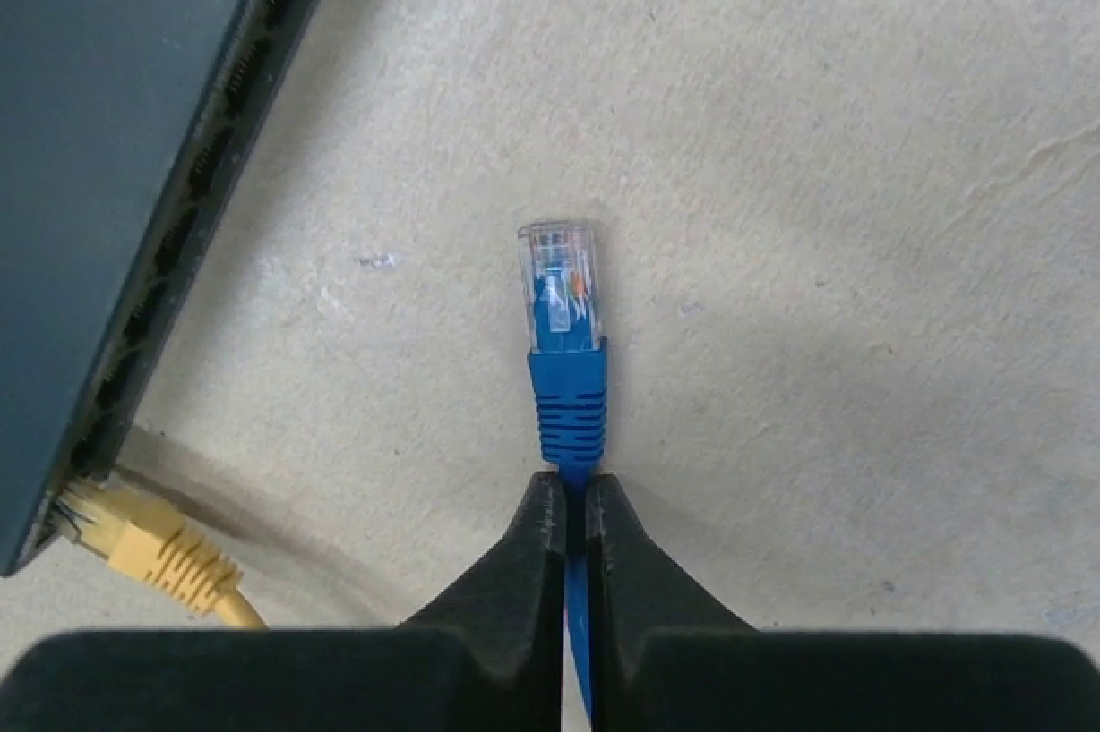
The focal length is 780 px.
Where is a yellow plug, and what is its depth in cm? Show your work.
Position in the image: (131, 523)
Edge pixels: (150, 584), (185, 518)
Size in pixels = √((185 - 150)² + (584 - 518)²) = 75 px
Actual size ≈ 1.4 cm
Distance = focal length · actual size / size in pixels = 780 · 1.4 / 75 = 14.6 cm
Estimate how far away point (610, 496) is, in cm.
12.8
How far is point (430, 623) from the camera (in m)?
0.078
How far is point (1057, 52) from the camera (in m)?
0.117
